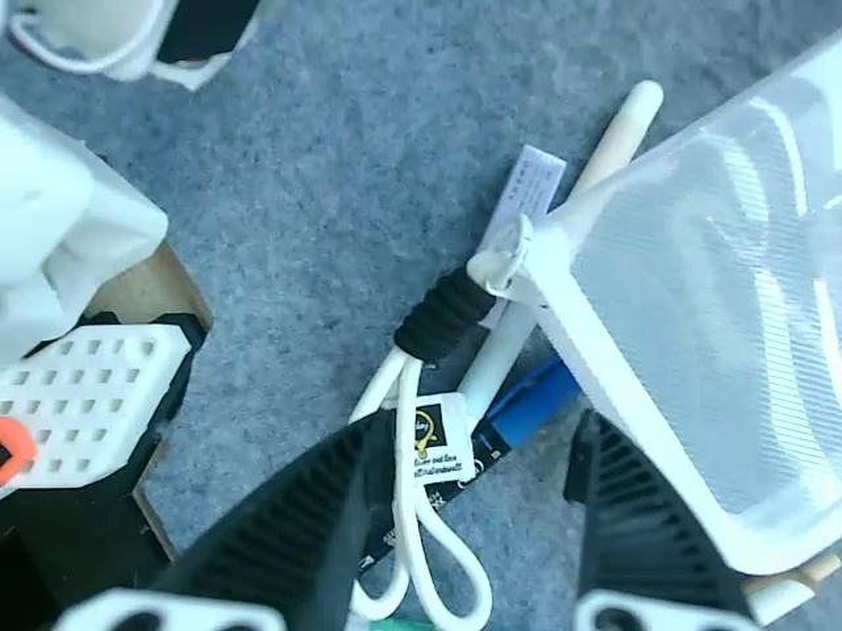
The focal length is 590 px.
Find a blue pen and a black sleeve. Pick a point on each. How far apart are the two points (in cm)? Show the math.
Blue pen: pixel (532, 396), depth: about 19.5 cm
Black sleeve: pixel (445, 320), depth: about 17.6 cm
Gap across the image: about 3.8 cm
Depth gap = 19.5 - 17.6 = 1.9 cm
Straight-line distance = sqrt(gap across the image^2 + depth gap^2) = sqrt(3.8^2 + 1.9^2) = 4.2 cm
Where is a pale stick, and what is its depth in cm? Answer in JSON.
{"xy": [620, 132], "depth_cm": 20.1}
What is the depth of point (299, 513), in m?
0.10
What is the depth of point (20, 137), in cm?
12.2
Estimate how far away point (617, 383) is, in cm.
16.6
